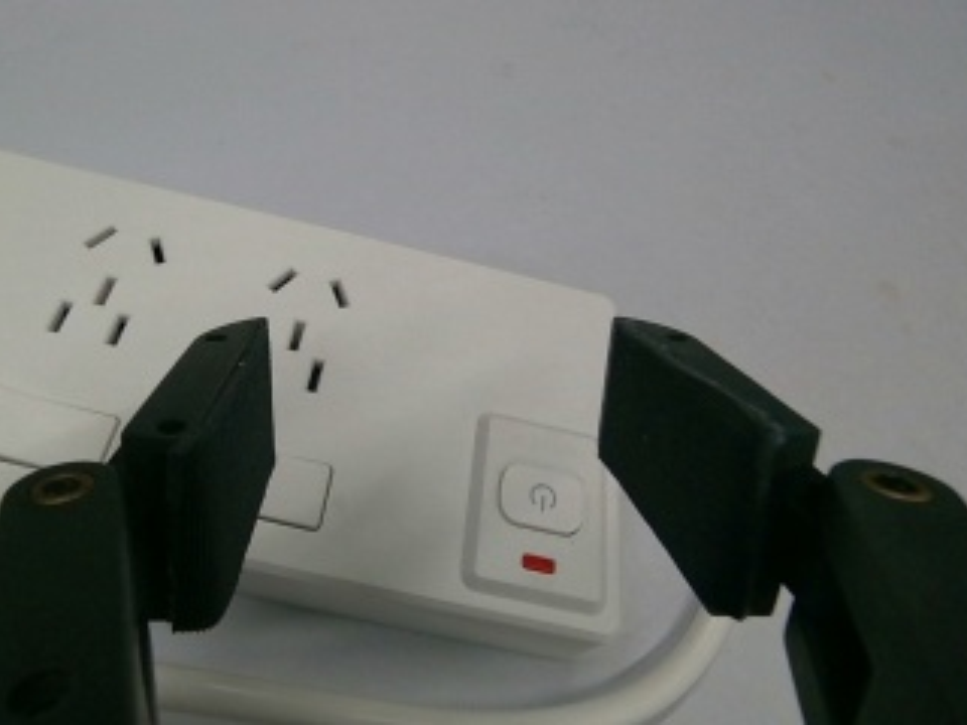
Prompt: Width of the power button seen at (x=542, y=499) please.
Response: 0.7 inches

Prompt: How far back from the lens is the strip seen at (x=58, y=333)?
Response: 5.5 inches

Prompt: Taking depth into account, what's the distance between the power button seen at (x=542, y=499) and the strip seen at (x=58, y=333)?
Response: 4.2 inches

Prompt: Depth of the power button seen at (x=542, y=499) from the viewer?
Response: 5.3 inches

